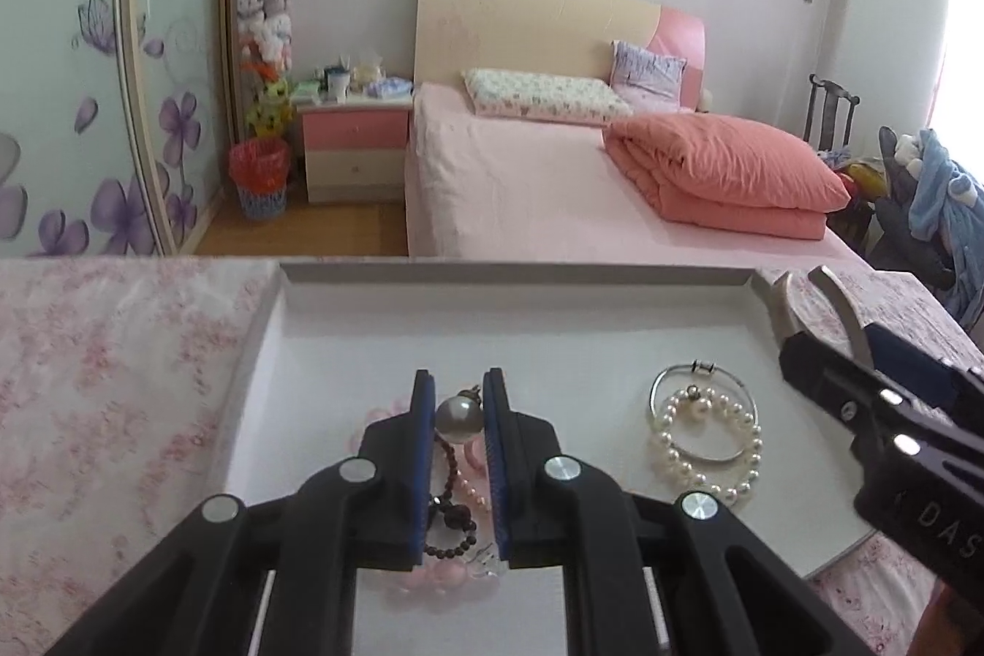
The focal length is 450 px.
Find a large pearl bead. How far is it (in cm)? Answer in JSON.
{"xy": [459, 420], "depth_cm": 12.4}
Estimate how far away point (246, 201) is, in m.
1.715
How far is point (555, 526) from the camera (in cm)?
6.7
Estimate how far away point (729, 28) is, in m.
1.925
